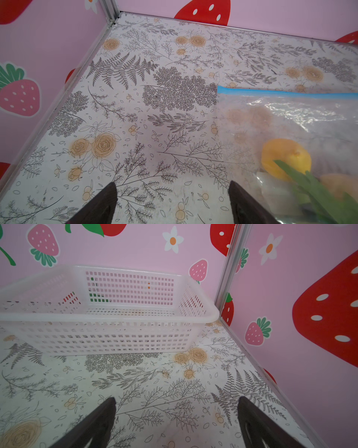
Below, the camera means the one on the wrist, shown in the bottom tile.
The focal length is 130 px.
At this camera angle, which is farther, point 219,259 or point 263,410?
point 219,259

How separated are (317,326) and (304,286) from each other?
73mm

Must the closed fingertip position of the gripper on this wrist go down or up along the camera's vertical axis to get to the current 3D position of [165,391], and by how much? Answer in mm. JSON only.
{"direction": "down", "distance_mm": 42}

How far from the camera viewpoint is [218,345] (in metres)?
0.320

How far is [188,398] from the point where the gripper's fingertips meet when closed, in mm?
126

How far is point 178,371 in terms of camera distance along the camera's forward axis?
9.66 inches

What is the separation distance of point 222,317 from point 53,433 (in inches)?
20.84

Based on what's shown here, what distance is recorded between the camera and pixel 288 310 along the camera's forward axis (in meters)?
0.270

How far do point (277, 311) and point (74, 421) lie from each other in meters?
0.423

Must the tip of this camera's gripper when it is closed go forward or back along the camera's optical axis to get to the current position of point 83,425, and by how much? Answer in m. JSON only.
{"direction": "back", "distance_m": 0.028}

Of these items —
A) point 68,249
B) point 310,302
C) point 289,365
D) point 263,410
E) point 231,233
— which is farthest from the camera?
point 231,233

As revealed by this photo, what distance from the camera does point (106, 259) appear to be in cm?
38.0

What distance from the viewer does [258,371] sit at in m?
0.270

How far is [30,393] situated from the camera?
186 mm

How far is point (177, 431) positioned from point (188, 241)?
0.453 metres

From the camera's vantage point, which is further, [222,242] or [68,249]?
[222,242]

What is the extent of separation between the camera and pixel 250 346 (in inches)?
14.87

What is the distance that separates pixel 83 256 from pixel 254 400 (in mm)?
539

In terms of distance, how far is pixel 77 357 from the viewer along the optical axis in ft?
0.799

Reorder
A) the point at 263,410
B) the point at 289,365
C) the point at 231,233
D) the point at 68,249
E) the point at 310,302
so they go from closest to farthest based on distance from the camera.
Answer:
the point at 263,410, the point at 310,302, the point at 289,365, the point at 68,249, the point at 231,233

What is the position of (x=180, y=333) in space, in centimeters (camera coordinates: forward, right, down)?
(22.6, 0.6, 0.0)

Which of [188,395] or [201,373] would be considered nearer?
[188,395]

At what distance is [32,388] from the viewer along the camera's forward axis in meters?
0.191

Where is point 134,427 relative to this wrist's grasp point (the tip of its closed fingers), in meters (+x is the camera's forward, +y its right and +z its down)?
(0.075, -0.056, 0.070)

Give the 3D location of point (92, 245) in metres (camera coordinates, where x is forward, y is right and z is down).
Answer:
(0.356, -0.241, -0.232)

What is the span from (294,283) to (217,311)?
0.185 meters

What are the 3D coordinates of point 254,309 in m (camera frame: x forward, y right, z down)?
(0.359, 0.222, -0.062)
